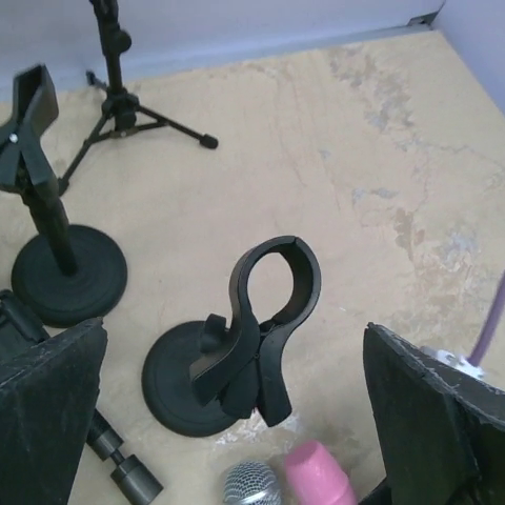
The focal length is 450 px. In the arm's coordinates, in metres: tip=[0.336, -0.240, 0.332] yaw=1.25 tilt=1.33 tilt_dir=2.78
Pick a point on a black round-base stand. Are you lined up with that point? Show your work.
Black round-base stand: at (192, 420)
Where the gripper would land, going straight down: (210, 383)
Error right in the picture ~ 0.003 m
Error up in the picture ~ 0.012 m, after correcting for the viewing angle (in raw pixels, the point is below the landing spot)
Picture right, in the arm's axes = (cos(yaw), sin(yaw)) = (cos(1.25), sin(1.25)) = (0.315, 0.949)
Picture up, in the arm's axes = (-sin(yaw), cos(yaw)) = (-0.949, 0.315)
Move = error right * picture right + error up * picture up = 0.003 * (0.315, 0.949) + 0.012 * (-0.949, 0.315) = (-0.010, 0.007) m
New position = tip + move = (0.336, -0.240) + (-0.010, 0.007) = (0.326, -0.233) m
Length of the move = sqrt((-0.010)**2 + 0.007**2) = 0.012 m
Lined up (within 0.02 m)? 0.012 < 0.02, so yes
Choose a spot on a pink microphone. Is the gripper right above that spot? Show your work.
Pink microphone: at (316, 476)
Where the gripper would land, going straight down: (210, 383)
Error right in the picture ~ 0.099 m
Error up in the picture ~ -0.036 m
Picture right, in the arm's axes = (cos(yaw), sin(yaw)) = (cos(1.25), sin(1.25)) = (0.315, 0.949)
Picture up, in the arm's axes = (-sin(yaw), cos(yaw)) = (-0.949, 0.315)
Move = error right * picture right + error up * picture up = 0.099 * (0.315, 0.949) + (-0.036) * (-0.949, 0.315) = (0.065, 0.083) m
New position = tip + move = (0.336, -0.240) + (0.065, 0.083) = (0.401, -0.157) m
Length of the move = sqrt(0.065**2 + 0.083**2) = 0.105 m
Lined up (within 0.02 m)? 0.105 >= 0.02, so no
